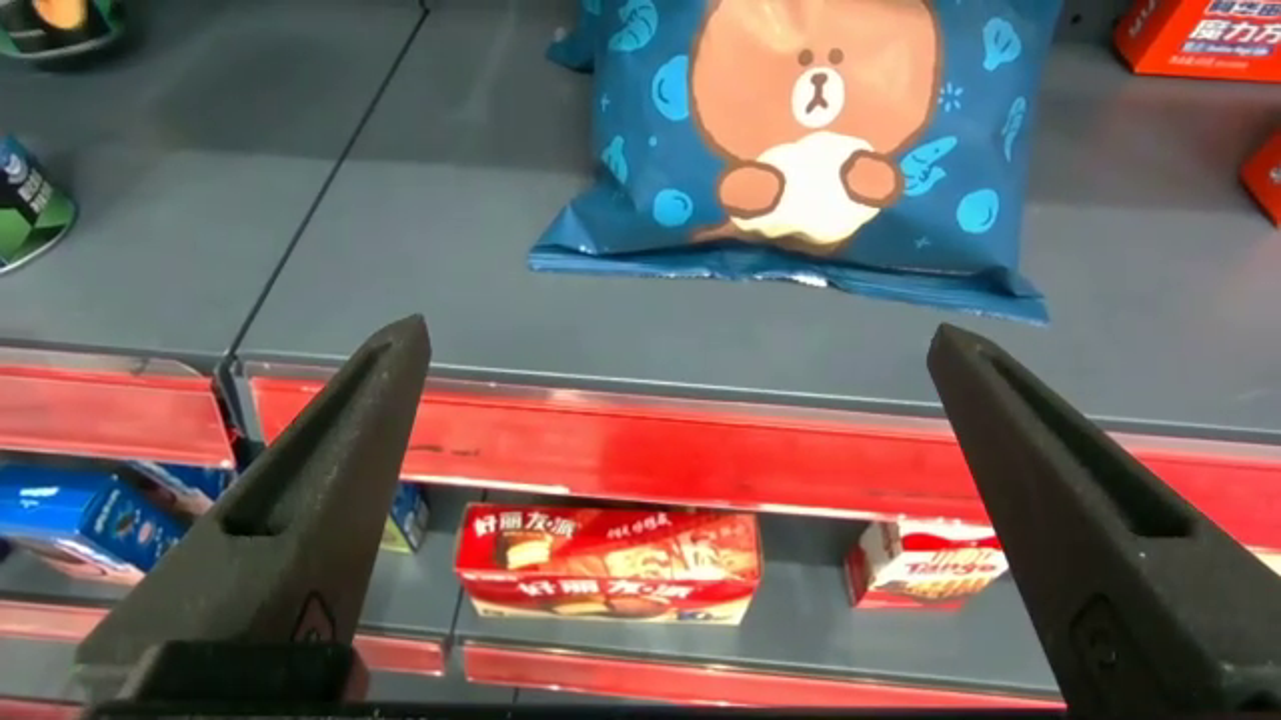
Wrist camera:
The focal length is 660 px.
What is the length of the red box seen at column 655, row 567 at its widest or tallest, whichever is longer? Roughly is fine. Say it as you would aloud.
twenty-four centimetres
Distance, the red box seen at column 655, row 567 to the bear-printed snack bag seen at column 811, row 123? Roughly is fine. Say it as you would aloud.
thirty-nine centimetres
